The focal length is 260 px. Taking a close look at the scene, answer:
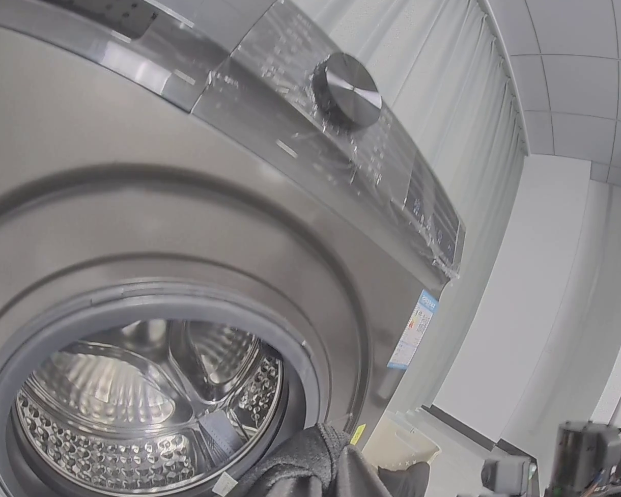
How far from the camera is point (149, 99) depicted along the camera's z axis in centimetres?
12.6

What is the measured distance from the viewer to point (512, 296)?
6.426 feet

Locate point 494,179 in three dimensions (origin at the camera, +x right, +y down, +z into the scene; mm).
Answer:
(1401, -592, 1801)

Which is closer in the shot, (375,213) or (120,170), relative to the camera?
(120,170)

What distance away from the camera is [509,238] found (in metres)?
2.179

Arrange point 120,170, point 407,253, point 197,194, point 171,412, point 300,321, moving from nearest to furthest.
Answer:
point 120,170
point 197,194
point 300,321
point 407,253
point 171,412

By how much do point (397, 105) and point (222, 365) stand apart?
110.0cm

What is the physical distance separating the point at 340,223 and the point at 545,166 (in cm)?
329.9

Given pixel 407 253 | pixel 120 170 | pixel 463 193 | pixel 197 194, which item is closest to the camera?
pixel 120 170

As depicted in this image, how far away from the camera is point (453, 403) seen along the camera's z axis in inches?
73.87

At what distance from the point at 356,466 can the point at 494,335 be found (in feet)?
8.314

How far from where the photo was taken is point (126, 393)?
0.387 m

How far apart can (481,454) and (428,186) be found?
7.498 feet

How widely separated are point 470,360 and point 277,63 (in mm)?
2537

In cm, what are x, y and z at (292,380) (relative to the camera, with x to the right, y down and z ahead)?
(-1.9, 13.5, 24.9)

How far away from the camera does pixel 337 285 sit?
0.791 ft

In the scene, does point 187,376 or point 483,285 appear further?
point 483,285

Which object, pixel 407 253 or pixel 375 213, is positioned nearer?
pixel 375 213

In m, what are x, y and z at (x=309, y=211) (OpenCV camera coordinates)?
(-0.001, -0.028, 0.199)

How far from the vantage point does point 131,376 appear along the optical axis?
39.6 centimetres

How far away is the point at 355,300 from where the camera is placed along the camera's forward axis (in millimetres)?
255

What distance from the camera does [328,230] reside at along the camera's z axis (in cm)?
21.4

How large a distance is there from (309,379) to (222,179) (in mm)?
196
